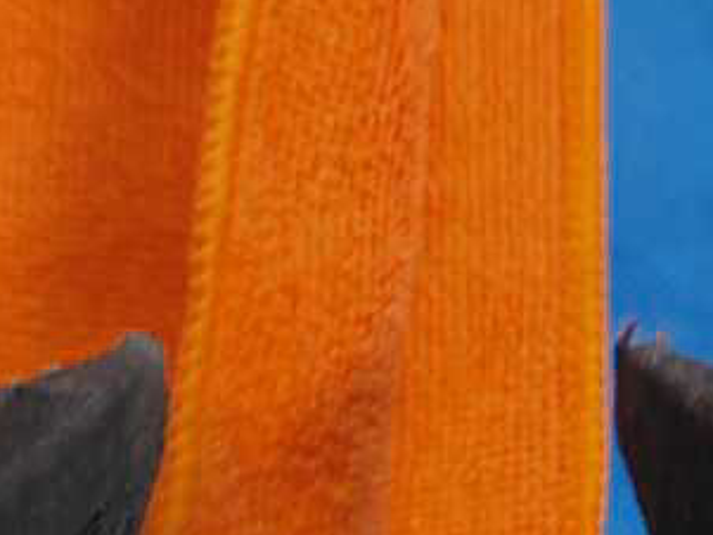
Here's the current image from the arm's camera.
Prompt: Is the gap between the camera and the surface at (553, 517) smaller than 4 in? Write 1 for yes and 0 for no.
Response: 0

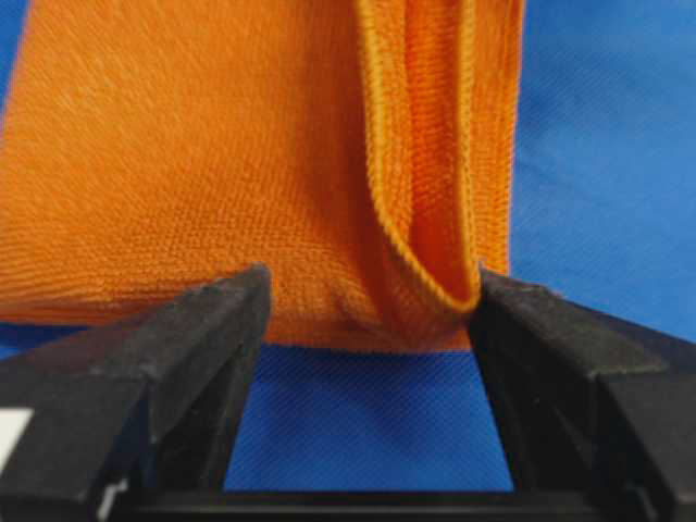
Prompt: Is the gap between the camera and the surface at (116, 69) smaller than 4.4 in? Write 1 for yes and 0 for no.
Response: 0

